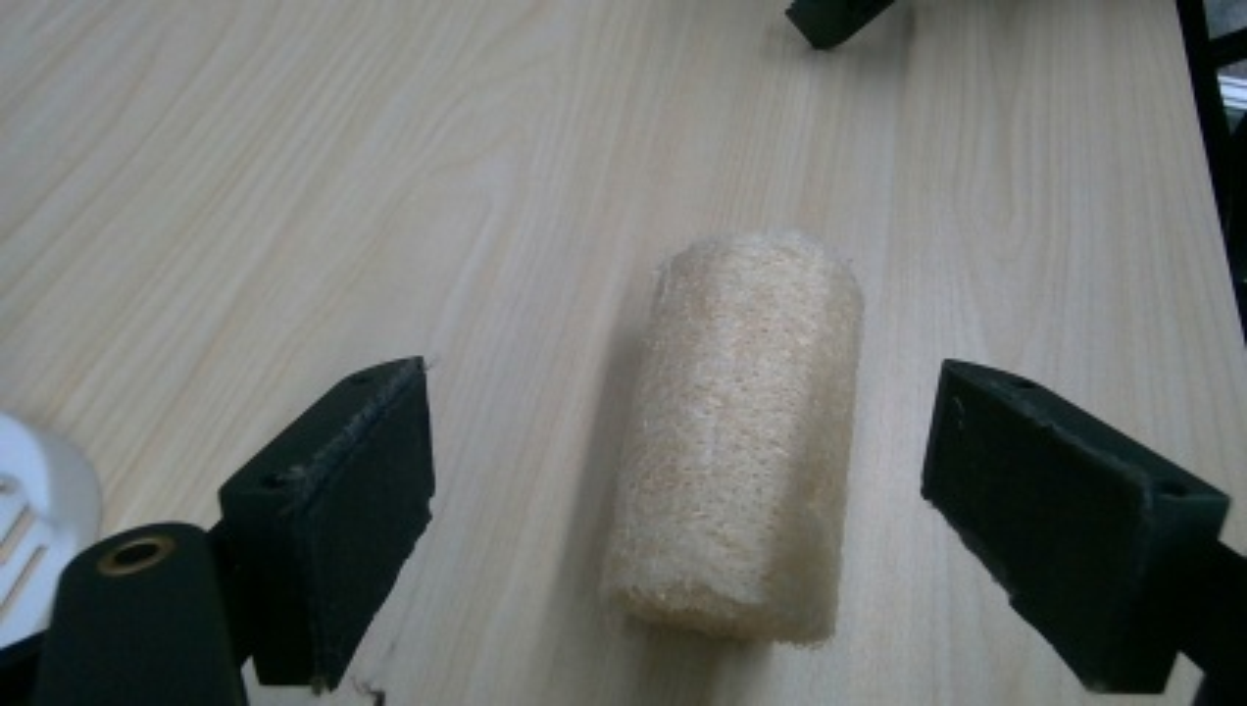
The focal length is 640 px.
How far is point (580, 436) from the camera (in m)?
0.169
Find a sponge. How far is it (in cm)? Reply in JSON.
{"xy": [733, 475], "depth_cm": 11.7}
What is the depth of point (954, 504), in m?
0.089
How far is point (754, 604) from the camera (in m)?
0.109
